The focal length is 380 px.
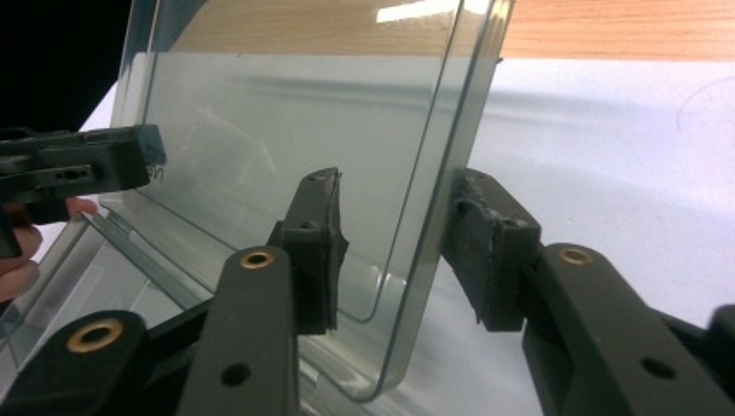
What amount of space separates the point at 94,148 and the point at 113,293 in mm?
68

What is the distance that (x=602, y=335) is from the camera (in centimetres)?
5.5

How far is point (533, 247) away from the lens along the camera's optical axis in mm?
77

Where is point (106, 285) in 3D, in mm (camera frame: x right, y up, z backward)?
(-117, -35, -168)

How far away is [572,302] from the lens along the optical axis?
0.204 ft

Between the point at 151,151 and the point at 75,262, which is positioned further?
the point at 151,151

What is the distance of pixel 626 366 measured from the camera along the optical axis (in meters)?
0.050

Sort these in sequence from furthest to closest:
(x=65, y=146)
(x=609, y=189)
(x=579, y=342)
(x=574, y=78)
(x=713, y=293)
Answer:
1. (x=65, y=146)
2. (x=574, y=78)
3. (x=609, y=189)
4. (x=713, y=293)
5. (x=579, y=342)

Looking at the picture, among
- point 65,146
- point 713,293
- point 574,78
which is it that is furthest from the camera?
point 65,146

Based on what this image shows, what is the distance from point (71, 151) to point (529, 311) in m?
0.202

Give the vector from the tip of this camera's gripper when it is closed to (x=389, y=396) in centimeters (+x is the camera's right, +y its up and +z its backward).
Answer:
(-0.2, -5.2, -0.4)

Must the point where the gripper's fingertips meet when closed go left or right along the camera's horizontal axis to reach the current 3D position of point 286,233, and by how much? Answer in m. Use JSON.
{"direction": "left", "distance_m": 0.025}

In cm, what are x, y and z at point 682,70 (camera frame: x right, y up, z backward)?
(10.3, 4.5, -12.2)

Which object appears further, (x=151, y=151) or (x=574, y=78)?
(x=151, y=151)

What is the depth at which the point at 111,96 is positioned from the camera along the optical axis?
1.247 feet

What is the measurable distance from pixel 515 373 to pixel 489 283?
4.6cm

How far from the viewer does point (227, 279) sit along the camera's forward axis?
0.065 meters

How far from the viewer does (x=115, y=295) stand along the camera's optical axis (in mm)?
166

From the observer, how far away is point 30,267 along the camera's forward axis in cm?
20.6

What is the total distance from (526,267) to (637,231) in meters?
0.055

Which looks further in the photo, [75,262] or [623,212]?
[75,262]

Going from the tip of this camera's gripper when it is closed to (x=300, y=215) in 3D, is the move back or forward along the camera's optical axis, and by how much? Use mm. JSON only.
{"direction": "back", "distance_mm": 33}

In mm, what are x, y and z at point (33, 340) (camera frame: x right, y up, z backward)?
(-163, -65, -183)

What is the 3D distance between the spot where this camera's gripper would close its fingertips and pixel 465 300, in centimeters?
3.6

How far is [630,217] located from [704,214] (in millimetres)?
17

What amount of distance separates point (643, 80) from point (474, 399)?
11.9 centimetres

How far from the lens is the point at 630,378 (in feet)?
0.158
